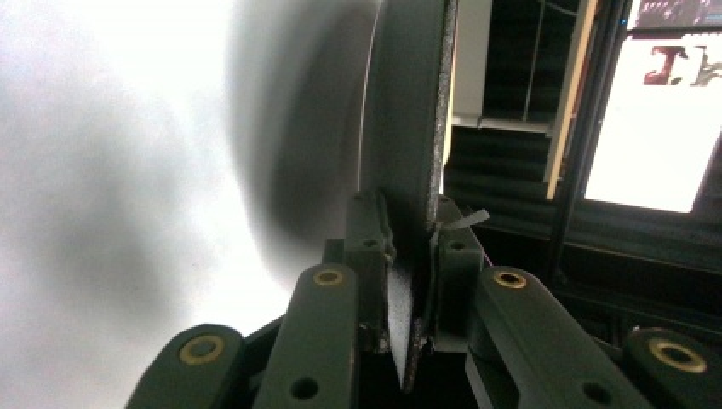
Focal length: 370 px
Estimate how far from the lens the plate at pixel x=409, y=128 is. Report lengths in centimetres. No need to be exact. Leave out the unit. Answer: 9
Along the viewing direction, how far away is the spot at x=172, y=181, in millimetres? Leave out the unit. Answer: 126
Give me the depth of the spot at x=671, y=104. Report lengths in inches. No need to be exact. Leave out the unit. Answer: 53
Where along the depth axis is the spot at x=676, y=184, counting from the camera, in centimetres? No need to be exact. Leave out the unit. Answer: 143
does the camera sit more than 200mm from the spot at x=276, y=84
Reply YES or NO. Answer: NO
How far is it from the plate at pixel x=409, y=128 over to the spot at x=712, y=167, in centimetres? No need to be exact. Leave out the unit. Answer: 181
